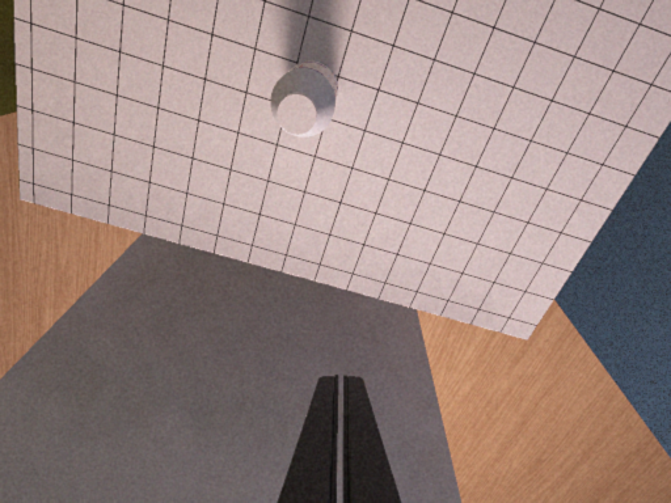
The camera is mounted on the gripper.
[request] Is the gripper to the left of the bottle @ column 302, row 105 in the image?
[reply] no
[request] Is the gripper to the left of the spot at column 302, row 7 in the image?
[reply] no
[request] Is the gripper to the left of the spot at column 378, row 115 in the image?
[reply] yes
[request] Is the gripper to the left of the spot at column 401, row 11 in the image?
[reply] yes
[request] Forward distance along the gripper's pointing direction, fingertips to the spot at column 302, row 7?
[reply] Only counting the approach direction, the spot at column 302, row 7 is forward of the fingertip plane by 43.4 cm.
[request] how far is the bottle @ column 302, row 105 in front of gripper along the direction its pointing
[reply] Counting only the direction the gripper points, the bottle @ column 302, row 105 is ahead of the jaw tips by 28.0 cm.
